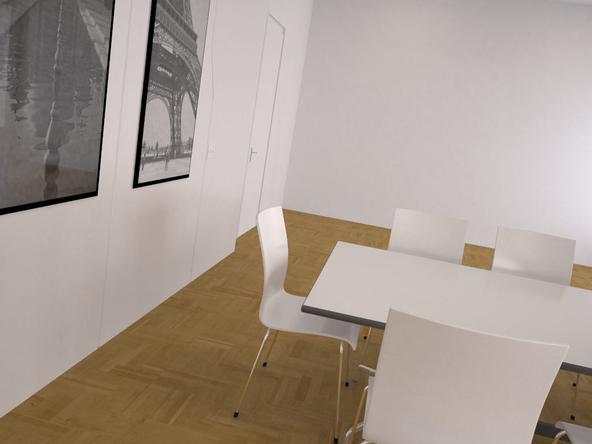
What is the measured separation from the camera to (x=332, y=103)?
303 inches

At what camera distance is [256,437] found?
7.42 feet

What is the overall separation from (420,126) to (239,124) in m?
3.77

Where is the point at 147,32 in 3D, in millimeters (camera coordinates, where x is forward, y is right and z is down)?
(2704, -785, -942)

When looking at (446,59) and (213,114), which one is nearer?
(213,114)

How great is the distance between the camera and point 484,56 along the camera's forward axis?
23.7 feet

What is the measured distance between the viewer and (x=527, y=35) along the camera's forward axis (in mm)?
7068

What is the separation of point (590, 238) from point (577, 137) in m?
1.45

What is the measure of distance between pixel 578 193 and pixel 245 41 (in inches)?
214

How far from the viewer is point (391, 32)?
740cm

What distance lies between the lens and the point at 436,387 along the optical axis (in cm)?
147

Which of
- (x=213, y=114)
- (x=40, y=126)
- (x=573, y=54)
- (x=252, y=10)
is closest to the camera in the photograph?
(x=40, y=126)

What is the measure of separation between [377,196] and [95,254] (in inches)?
222

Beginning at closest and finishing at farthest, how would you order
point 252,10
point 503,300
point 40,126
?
1. point 40,126
2. point 503,300
3. point 252,10

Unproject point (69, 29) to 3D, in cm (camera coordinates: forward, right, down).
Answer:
(207, -91, -73)

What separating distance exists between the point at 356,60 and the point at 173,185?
16.2 feet

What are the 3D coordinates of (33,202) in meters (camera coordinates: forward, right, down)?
(2.06, -1.06, -0.03)

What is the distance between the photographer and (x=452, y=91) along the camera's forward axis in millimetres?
7359

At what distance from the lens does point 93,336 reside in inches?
108

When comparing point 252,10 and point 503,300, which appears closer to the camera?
point 503,300

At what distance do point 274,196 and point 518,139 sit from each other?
3.56m

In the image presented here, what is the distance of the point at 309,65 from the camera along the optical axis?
769 cm

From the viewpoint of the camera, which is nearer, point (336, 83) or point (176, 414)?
point (176, 414)
